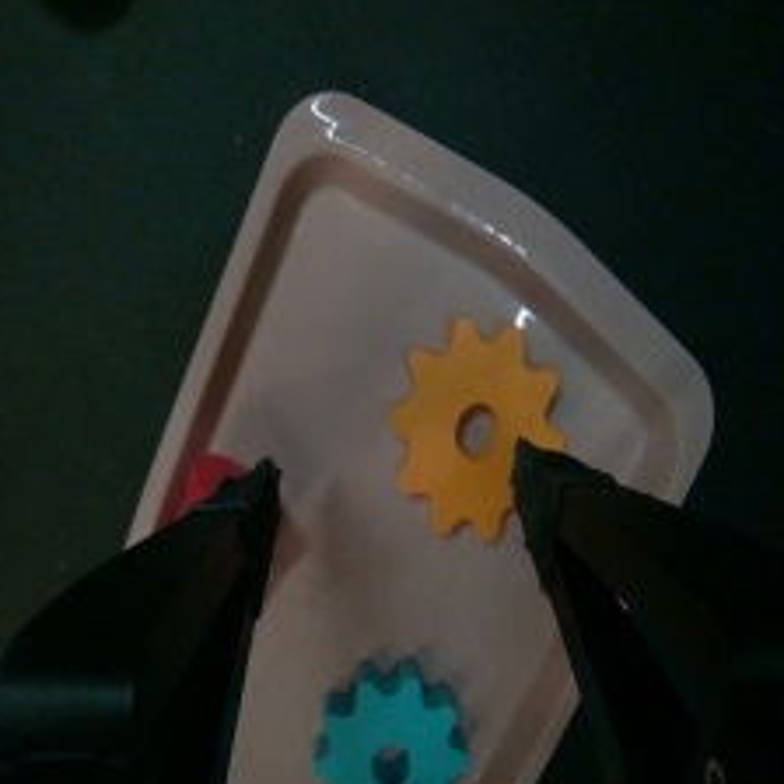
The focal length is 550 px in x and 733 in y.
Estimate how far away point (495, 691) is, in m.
0.188
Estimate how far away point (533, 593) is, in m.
0.181
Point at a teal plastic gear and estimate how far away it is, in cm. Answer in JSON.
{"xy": [390, 757], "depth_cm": 19.3}
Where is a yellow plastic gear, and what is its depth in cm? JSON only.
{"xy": [474, 379], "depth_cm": 16.0}
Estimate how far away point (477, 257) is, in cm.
16.0
